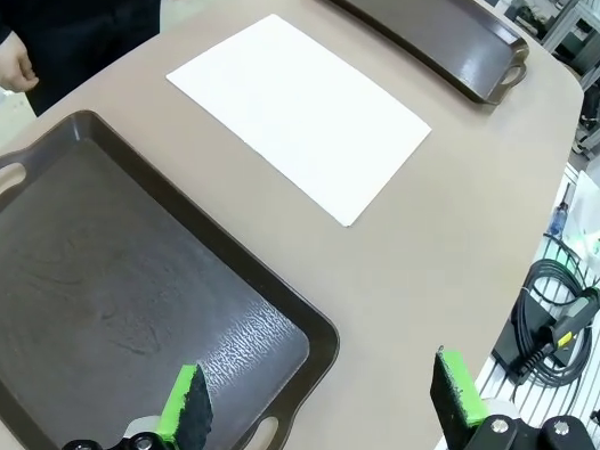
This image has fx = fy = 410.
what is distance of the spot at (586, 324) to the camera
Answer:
24.2 inches
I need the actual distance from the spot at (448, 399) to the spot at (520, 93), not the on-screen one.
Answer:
28.0 inches
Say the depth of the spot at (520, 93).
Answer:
25.7 inches
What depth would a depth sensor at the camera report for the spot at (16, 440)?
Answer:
11.5 inches
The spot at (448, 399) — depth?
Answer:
4.4 inches
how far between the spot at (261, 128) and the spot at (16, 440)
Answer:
17.4 inches
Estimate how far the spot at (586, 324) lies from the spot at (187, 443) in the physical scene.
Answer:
30.2 inches
